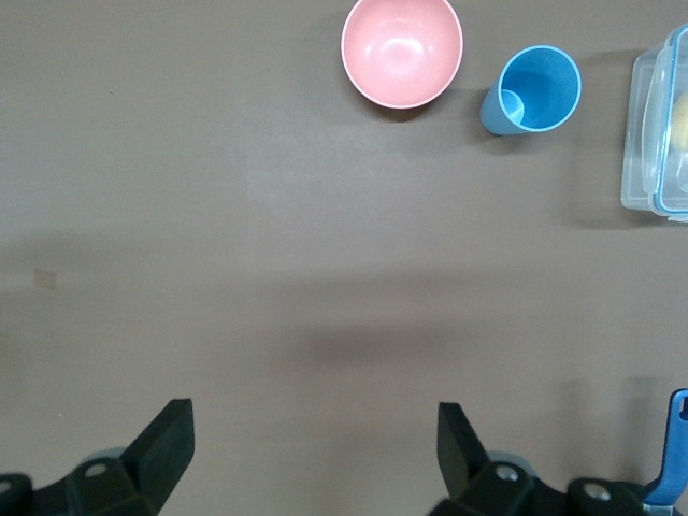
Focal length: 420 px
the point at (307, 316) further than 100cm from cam nope
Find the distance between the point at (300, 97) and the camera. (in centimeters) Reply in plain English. Measured from the camera, the point at (300, 97) is 51.9cm away.
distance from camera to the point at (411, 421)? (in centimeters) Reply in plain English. The z-distance from the camera to the point at (411, 421) is 56.9cm.
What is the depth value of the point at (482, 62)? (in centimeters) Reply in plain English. In camera coordinates, the point at (482, 62) has a depth of 51.1cm.
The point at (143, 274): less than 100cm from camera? yep
